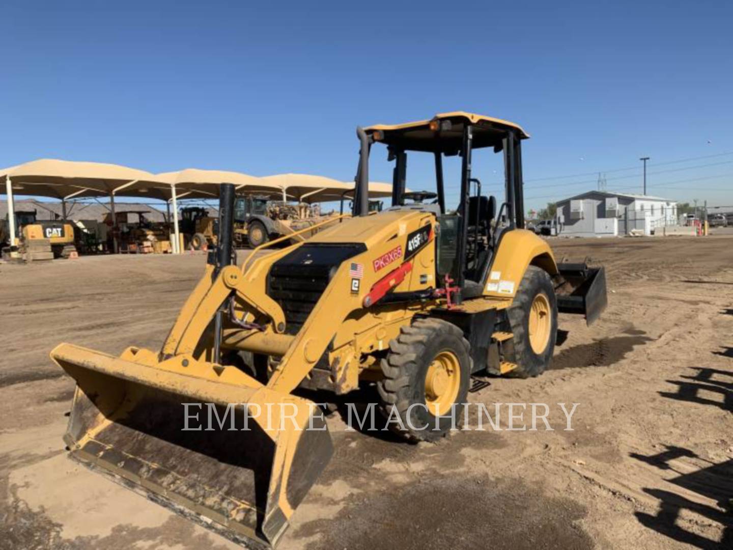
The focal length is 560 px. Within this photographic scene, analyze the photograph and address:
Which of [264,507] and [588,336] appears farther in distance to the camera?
[588,336]

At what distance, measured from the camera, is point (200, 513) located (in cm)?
322

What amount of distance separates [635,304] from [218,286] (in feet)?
28.4

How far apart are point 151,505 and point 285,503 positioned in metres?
1.06

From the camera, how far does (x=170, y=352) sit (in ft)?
13.1

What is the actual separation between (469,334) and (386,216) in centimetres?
129

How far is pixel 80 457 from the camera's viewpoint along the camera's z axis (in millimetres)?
3990

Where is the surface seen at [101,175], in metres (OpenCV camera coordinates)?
(-14.13, -5.31, 29.86)

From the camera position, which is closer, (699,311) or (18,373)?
(18,373)

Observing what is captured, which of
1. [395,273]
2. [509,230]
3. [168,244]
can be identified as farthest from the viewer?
[168,244]

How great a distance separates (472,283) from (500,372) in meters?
0.89

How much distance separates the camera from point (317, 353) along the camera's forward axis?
3.83 meters

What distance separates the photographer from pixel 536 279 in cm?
604

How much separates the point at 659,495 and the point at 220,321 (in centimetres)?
312

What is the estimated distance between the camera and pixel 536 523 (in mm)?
3195

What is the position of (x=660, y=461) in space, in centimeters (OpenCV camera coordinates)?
(203, 129, 387)

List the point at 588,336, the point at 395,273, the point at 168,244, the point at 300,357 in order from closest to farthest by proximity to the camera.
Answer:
the point at 300,357
the point at 395,273
the point at 588,336
the point at 168,244

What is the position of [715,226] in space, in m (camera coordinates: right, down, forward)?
(30.47, -4.24, 48.81)

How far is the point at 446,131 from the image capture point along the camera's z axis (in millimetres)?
5336

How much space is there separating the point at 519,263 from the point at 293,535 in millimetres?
3513

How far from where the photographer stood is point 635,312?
9.52 m

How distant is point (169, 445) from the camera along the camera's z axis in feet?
12.7
